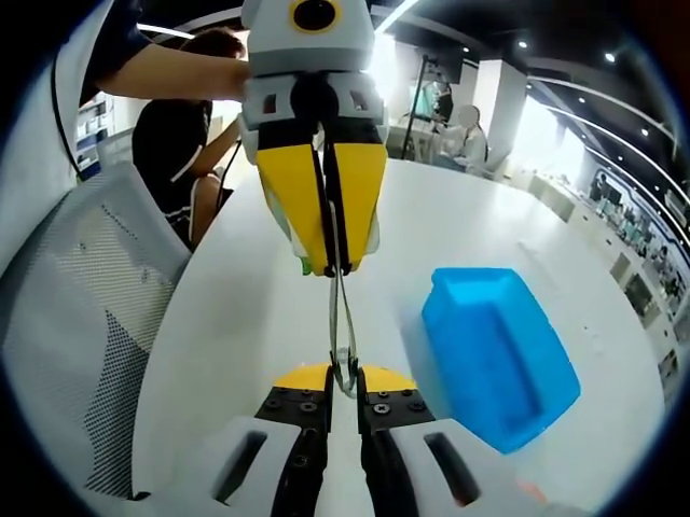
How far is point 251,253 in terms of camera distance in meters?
0.27

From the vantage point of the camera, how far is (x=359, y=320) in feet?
0.69

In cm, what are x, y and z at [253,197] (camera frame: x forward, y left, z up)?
(38.3, 17.1, 12.2)

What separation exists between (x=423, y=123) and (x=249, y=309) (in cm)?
234.8

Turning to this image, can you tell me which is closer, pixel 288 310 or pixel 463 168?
pixel 288 310

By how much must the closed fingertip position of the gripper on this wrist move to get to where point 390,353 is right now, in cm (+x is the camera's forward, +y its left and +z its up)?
(6.2, -3.4, -1.7)

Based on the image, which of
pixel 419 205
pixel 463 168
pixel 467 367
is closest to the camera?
pixel 467 367

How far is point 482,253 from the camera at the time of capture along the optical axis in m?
0.33

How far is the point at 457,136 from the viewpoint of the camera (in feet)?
6.43

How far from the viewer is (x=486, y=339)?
203 millimetres

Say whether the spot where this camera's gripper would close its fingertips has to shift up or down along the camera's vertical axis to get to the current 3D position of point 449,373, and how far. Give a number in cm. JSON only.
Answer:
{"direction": "down", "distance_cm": 3.1}

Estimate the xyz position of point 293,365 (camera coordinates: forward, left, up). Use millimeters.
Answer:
(169, 43, -82)

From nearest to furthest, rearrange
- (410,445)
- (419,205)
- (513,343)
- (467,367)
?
(410,445), (467,367), (513,343), (419,205)

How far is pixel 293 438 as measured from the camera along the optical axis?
5.2 centimetres

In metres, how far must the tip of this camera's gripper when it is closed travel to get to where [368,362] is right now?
0.06

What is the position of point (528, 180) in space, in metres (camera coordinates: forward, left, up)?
(2.133, -2.361, 1.091)

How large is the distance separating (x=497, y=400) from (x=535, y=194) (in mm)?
3132

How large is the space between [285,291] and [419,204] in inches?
13.05

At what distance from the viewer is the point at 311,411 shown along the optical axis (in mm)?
69

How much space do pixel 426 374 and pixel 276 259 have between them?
0.20 metres

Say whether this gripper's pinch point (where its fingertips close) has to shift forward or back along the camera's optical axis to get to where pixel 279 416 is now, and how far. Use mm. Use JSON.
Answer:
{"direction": "back", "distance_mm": 60}

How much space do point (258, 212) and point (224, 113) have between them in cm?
373.6

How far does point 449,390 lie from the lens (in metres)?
0.16

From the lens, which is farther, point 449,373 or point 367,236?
point 449,373

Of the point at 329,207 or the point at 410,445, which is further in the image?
the point at 329,207

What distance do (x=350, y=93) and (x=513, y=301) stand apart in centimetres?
25.6

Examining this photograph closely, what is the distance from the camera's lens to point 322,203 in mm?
82
